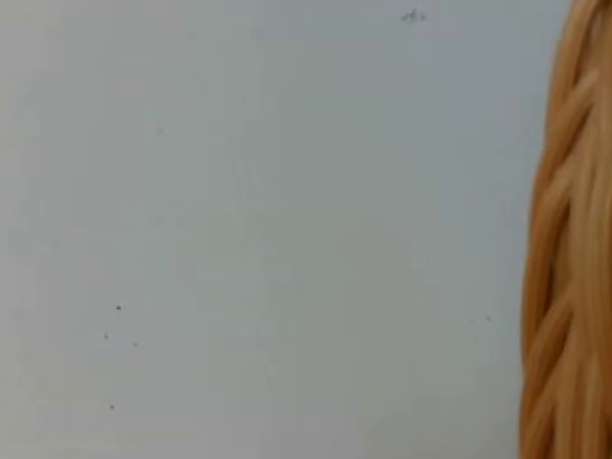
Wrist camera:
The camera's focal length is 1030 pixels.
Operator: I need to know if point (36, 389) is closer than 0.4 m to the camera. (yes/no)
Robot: Yes
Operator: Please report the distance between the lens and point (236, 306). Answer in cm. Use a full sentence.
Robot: In this image, the depth of point (236, 306) is roughly 23.0 cm.
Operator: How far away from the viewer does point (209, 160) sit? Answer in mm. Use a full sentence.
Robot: In camera coordinates, point (209, 160) has a depth of 226 mm.
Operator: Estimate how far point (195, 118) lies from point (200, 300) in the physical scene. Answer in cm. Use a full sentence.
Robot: Point (195, 118) lies at a distance from point (200, 300) of about 4.0 cm.
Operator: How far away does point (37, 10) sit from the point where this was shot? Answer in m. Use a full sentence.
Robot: Looking through the camera, point (37, 10) is about 0.209 m away.
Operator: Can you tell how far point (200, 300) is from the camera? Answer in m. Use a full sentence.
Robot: Measured from the camera, point (200, 300) is 0.226 m away.
